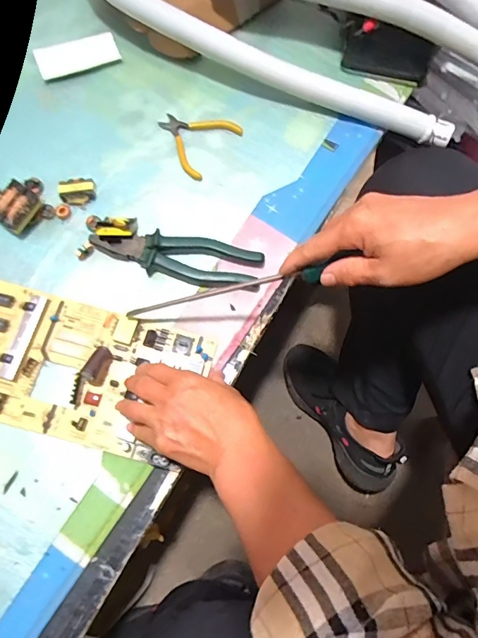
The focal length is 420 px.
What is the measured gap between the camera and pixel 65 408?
0.44m

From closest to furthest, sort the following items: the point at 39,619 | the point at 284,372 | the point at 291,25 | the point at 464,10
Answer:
the point at 39,619
the point at 464,10
the point at 291,25
the point at 284,372

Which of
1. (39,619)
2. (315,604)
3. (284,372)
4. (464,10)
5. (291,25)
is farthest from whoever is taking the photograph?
(284,372)

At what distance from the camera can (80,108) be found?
0.55 m

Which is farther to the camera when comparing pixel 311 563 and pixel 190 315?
pixel 190 315

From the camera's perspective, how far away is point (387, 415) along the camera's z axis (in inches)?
22.27

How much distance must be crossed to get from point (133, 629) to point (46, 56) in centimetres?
81.2

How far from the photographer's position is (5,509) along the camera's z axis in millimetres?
409

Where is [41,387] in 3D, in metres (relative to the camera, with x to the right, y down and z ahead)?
(-0.211, 0.072, 0.445)

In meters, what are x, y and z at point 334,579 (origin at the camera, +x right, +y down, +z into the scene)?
(0.056, 0.151, 0.243)

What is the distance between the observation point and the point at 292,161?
0.54 meters

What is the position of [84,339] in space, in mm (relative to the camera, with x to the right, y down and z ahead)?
(-170, 22, 460)

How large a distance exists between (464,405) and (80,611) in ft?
1.39

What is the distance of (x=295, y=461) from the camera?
0.72 metres

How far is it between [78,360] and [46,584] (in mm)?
213

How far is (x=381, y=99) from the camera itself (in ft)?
1.73

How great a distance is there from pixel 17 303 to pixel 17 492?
0.653 feet

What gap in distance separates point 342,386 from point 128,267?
13.50 inches

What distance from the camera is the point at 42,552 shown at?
0.40 m

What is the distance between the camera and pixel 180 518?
2.171 ft

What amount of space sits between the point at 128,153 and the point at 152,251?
15.1cm

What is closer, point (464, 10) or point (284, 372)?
point (464, 10)
